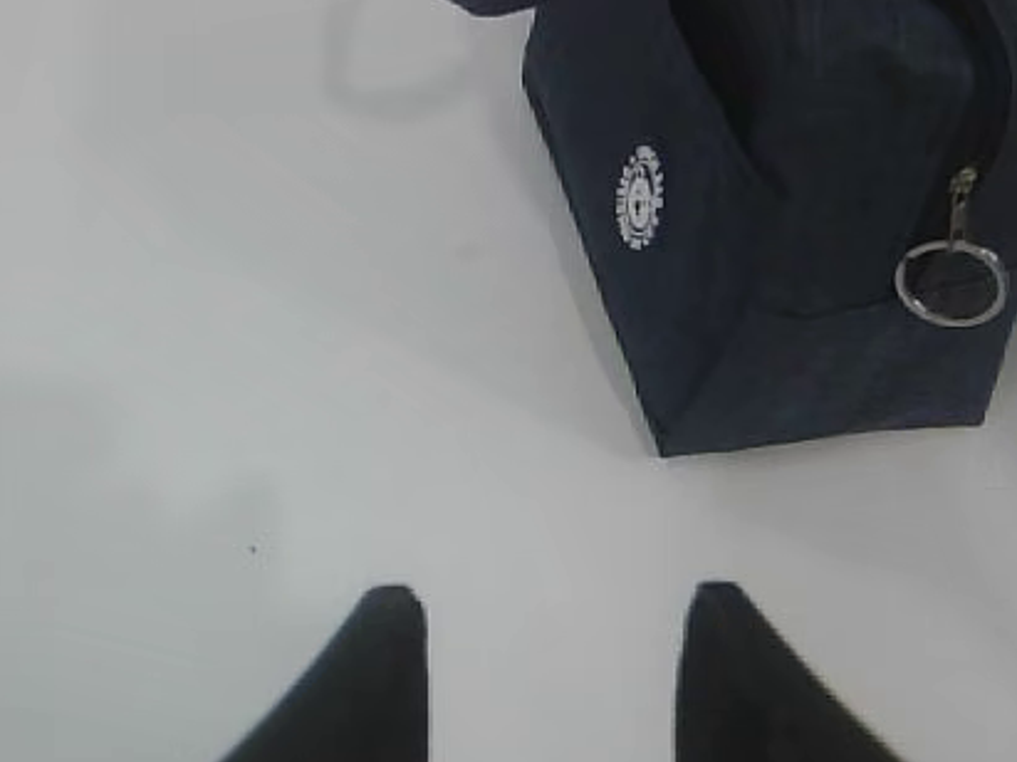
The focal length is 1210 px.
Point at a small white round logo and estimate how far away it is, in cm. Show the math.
Location: (639, 199)
Edge pixels: (639, 147), (639, 248)
Span in the image = 248 − 147 = 101 px
Actual span ≈ 3.3 cm
Distance = focal length × actual span ÷ span in the image = 1210 × 3.3 ÷ 101 = 39.5 cm
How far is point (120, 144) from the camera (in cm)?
47.8
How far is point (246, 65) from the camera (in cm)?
51.2
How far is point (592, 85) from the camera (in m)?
0.427
